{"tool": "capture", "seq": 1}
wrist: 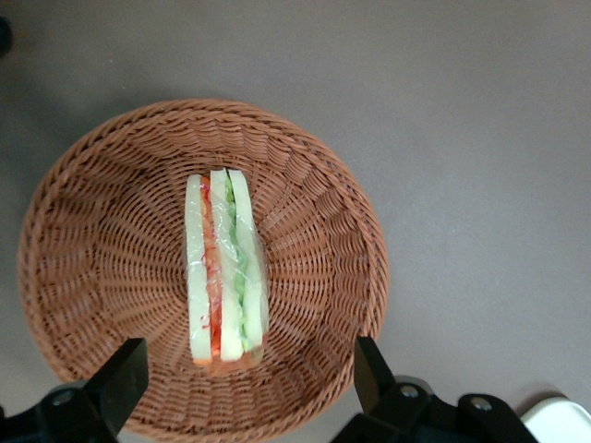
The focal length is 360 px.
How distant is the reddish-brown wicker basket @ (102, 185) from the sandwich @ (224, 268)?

around 138 mm

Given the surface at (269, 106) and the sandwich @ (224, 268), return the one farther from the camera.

the surface at (269, 106)

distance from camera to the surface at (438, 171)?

around 331 mm

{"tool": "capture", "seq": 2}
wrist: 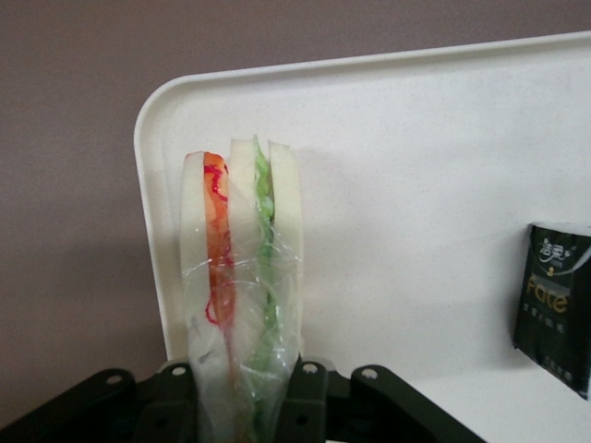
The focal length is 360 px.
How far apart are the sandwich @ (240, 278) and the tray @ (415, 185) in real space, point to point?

around 126 mm

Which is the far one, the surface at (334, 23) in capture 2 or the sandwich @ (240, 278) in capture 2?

the surface at (334, 23) in capture 2

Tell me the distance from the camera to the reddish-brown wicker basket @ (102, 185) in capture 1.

around 292 mm

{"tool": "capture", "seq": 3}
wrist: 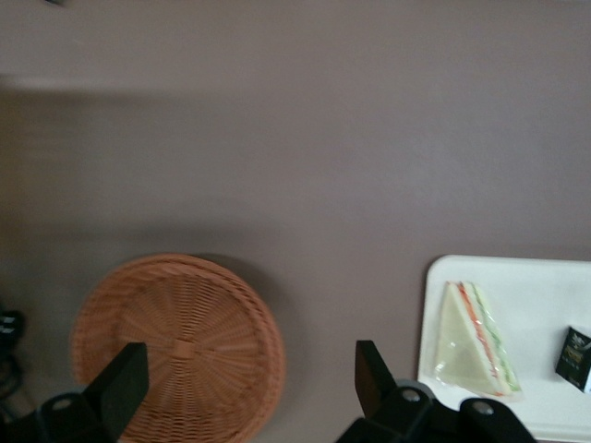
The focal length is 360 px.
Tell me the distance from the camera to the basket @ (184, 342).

around 518 mm

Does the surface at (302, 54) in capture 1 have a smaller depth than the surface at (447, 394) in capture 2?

no

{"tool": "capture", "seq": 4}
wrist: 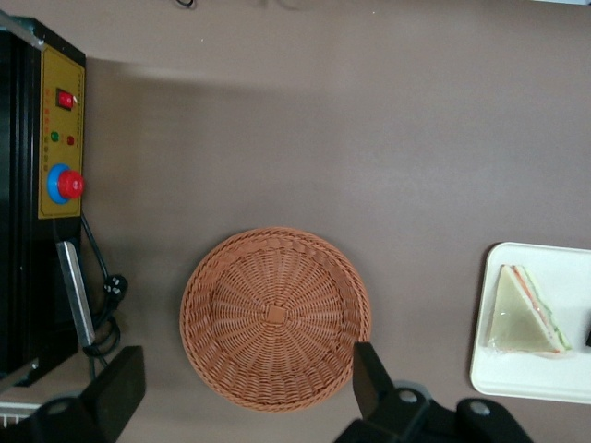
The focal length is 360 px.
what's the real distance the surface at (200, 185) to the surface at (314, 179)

around 186 mm

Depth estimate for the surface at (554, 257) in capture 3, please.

around 500 mm

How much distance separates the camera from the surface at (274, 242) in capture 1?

around 315 mm

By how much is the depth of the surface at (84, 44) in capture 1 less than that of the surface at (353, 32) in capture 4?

271 mm

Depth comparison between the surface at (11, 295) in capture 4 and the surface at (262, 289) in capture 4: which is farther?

the surface at (262, 289) in capture 4

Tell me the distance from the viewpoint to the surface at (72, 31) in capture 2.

around 195 mm

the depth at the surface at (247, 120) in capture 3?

around 496 mm

